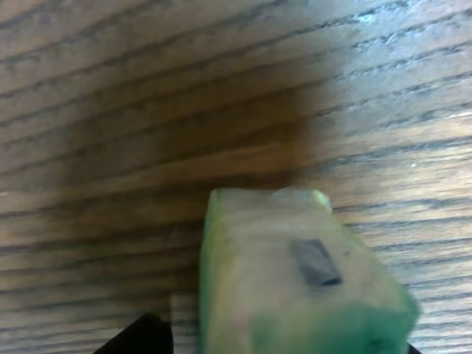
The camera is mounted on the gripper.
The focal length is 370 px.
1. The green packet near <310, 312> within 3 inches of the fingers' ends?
Yes
